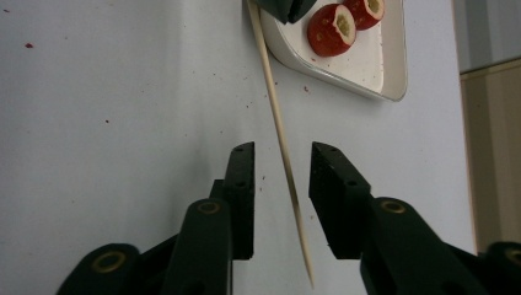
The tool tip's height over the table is 28 millimetres.
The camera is 111 millimetres above the table.
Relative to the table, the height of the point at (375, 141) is 0 millimetres.
